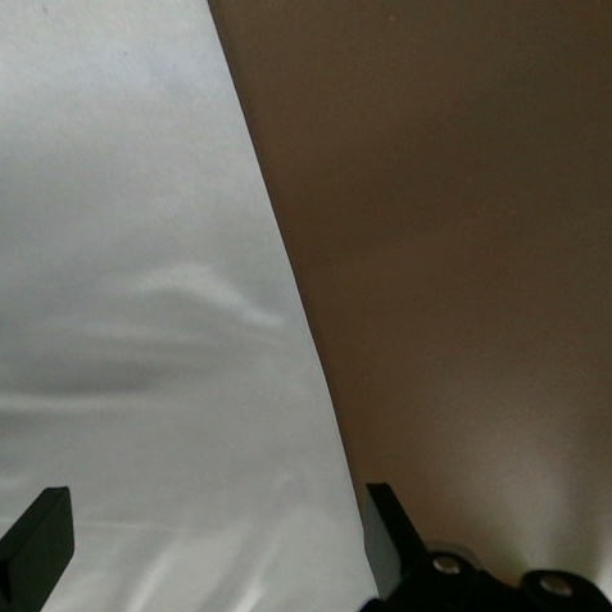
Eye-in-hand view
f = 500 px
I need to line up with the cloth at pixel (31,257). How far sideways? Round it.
10 cm left, roughly.
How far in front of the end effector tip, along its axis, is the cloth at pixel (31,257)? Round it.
9 cm from the fingertips.
